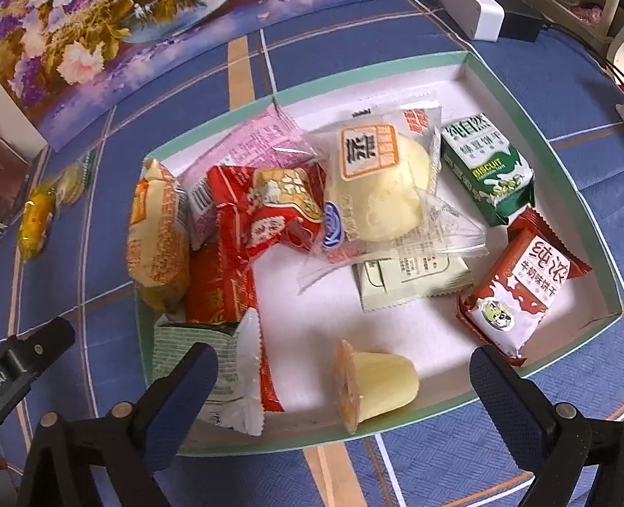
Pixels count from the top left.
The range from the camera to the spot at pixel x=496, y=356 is 8 cm.
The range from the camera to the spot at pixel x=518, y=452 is 6 cm.
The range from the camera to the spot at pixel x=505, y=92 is 17 cm.
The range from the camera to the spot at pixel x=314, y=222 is 16 cm.
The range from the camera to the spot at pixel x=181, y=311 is 19 cm.
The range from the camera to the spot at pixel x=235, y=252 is 16 cm.
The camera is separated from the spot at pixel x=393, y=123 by 13 cm.
